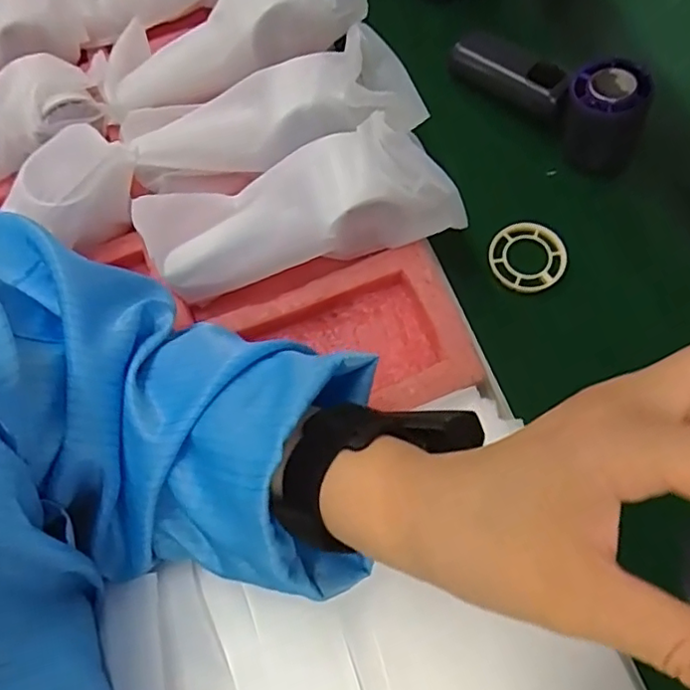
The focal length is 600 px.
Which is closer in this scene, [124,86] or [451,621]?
[451,621]

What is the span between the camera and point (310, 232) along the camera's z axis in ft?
1.184

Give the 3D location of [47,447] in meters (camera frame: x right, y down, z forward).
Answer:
(-0.130, 0.045, 0.262)

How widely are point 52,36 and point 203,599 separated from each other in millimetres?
391

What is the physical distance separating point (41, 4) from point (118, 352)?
1.000ft

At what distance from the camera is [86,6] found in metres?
0.434

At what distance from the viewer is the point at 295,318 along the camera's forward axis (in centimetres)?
38.5

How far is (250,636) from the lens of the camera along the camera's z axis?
31.2cm

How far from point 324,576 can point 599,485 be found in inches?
6.44

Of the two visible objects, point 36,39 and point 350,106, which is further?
point 36,39

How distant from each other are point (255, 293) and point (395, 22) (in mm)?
268

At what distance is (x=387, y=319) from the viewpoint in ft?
1.285

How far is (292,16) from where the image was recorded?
39.7 centimetres

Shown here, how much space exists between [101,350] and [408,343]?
0.186m

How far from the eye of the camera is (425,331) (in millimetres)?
386

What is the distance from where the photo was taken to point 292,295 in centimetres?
38.5

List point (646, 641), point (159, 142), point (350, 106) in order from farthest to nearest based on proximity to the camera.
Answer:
point (159, 142), point (350, 106), point (646, 641)

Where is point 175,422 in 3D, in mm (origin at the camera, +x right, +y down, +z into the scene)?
(-77, 35, 272)

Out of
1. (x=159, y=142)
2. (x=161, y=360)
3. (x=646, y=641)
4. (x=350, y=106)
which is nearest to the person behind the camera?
(x=646, y=641)

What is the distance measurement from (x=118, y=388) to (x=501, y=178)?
0.326 meters

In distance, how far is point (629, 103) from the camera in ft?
1.271

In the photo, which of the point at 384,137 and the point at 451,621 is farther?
the point at 384,137

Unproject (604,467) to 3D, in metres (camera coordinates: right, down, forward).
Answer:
(0.073, 0.035, 0.169)
